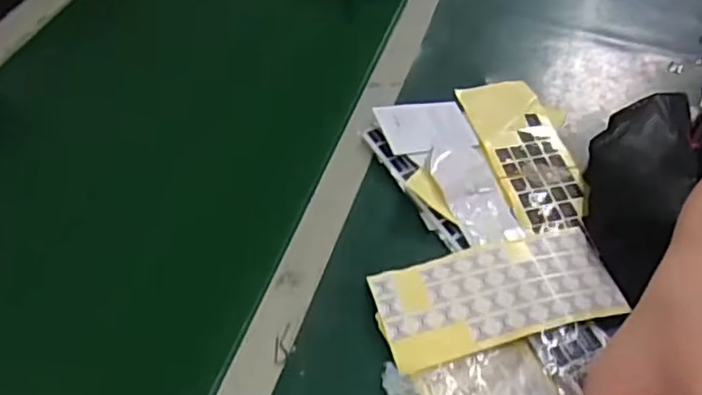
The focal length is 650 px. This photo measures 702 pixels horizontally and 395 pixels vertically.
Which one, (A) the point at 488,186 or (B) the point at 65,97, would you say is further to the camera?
(B) the point at 65,97

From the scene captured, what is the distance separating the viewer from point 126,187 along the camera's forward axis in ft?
3.499

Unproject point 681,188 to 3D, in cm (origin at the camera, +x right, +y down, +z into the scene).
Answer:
(31.0, -0.8, 59.2)

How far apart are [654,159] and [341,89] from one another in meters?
0.547

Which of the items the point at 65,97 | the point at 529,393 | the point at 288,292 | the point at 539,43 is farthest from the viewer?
the point at 65,97

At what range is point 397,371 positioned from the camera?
52.6 centimetres

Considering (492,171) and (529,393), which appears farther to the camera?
(492,171)

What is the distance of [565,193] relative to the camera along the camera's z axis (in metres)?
0.637

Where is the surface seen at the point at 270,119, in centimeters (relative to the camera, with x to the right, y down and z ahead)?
(-12.8, -12.8, 107.1)

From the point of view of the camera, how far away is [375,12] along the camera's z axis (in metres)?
0.932

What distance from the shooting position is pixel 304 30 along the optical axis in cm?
94.8

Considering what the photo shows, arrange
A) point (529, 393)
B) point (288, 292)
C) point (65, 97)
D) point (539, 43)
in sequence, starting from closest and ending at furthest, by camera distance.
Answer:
point (529, 393), point (288, 292), point (539, 43), point (65, 97)

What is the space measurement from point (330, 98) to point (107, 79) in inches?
12.95

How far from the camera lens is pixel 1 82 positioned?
88.4 centimetres

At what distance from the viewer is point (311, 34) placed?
953 millimetres

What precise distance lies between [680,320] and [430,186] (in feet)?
1.176

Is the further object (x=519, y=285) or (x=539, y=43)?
(x=539, y=43)

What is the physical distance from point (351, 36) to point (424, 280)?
19.64 inches

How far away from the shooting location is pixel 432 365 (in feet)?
1.726

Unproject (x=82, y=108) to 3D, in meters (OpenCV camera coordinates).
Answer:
(-0.386, -0.130, 0.970)

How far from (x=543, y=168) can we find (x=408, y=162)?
0.139 metres

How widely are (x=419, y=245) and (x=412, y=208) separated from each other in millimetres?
42

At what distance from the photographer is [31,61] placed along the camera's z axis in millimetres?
887
